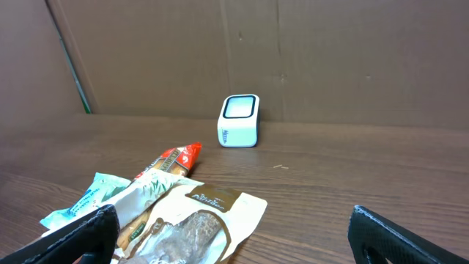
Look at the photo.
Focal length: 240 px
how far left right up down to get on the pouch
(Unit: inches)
About 2.1in to the left and 6.6in down.
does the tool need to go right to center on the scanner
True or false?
true
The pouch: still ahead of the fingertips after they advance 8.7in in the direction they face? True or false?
false
